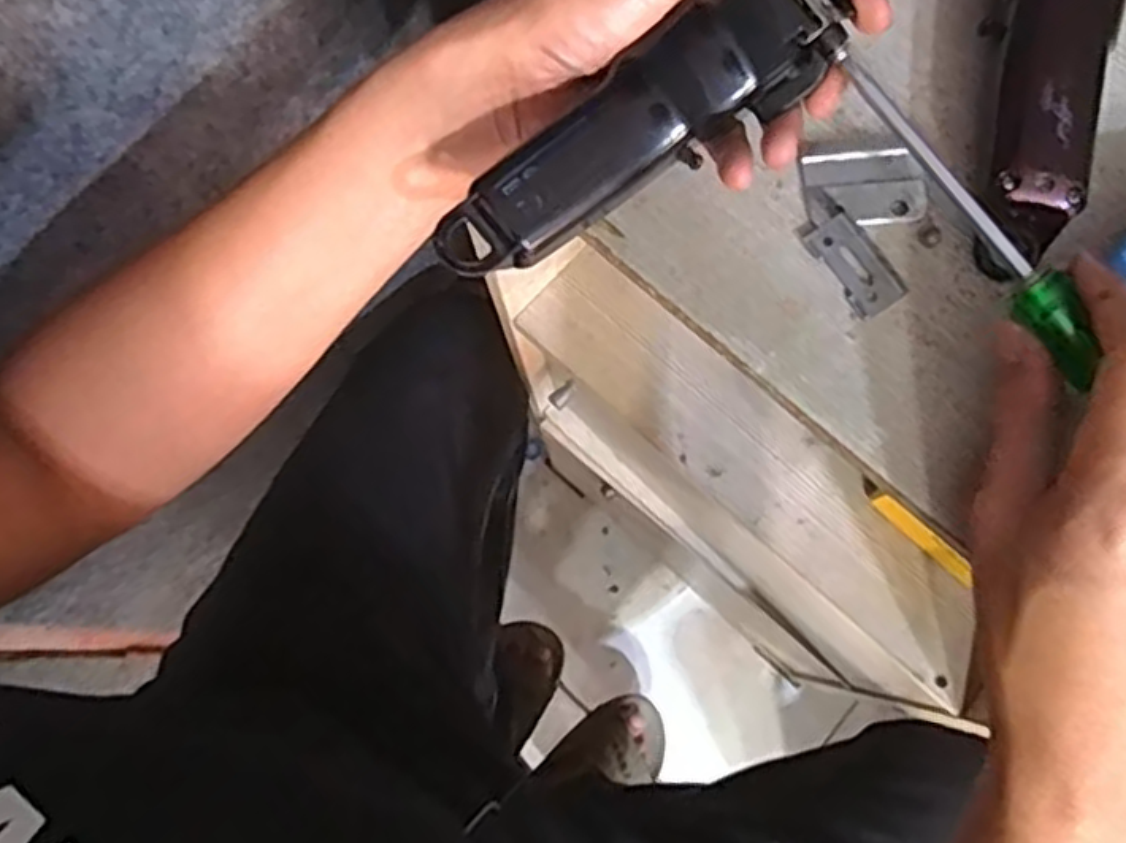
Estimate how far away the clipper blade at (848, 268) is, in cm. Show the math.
Edges: (811, 213), (882, 313)
True size ≈ 4.7 cm
Size in pixels = sqrt((882 - 811)^2 + (313 - 213)^2) = 123 px
Focal length ≈ 950 px
Depth = focal length * true size / size in pixels = 950 * 4.7 / 123 = 36.3 cm
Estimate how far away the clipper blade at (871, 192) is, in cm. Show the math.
Edges: (800, 189), (927, 184)
True size ≈ 5.0 cm
Size in pixels = sqrt((927 - 800)^2 + (189 - 184)^2) = 127 px
Depth = focal length * true size / size in pixels = 950 * 5.0 / 127 = 37.4 cm
